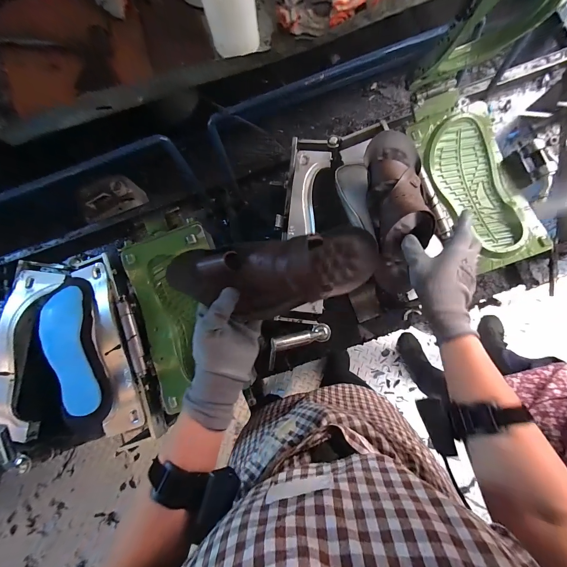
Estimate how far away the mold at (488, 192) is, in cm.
54.4
